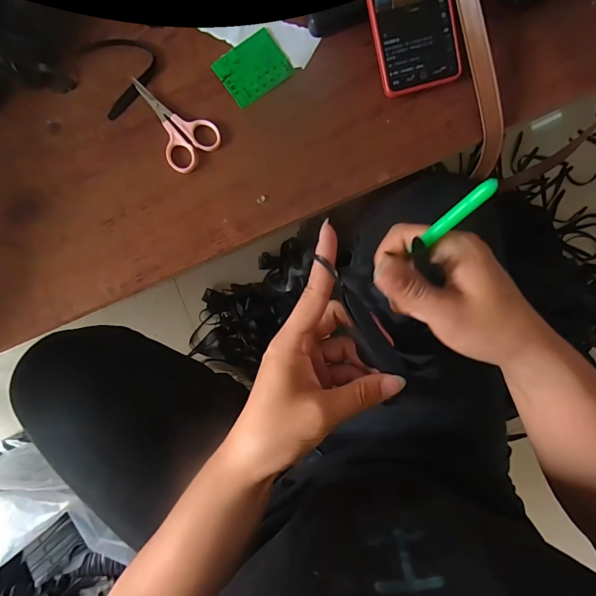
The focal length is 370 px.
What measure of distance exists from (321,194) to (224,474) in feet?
0.905

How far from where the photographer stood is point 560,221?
2.694 feet

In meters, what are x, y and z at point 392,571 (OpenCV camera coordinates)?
(0.053, 0.152, 0.208)

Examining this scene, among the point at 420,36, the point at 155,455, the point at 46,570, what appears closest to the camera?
the point at 420,36

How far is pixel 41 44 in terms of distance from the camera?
15.72 inches

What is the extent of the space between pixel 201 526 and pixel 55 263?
1.031 ft

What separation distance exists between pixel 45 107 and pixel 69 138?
4.5 cm

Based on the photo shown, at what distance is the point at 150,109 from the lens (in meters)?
0.399

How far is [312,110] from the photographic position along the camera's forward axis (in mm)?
394

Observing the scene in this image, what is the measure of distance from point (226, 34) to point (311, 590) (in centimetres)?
49.2

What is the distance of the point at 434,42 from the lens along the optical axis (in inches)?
14.65

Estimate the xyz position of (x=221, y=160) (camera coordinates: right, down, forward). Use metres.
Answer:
(-0.081, -0.147, 0.397)

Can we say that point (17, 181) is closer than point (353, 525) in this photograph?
No

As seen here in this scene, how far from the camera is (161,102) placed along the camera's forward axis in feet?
1.308

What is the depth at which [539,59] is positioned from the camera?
0.382 m

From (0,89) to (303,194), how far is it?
350mm

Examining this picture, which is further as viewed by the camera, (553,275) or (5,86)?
(553,275)

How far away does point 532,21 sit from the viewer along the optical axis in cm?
38.3

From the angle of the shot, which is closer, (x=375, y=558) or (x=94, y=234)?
(x=375, y=558)

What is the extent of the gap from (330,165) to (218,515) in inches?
12.94

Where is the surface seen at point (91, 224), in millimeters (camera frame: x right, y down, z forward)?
(-221, -79, 400)

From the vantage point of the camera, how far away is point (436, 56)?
1.227 ft

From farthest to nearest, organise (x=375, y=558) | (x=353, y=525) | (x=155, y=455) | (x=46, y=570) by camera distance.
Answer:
(x=46, y=570) > (x=155, y=455) > (x=353, y=525) > (x=375, y=558)
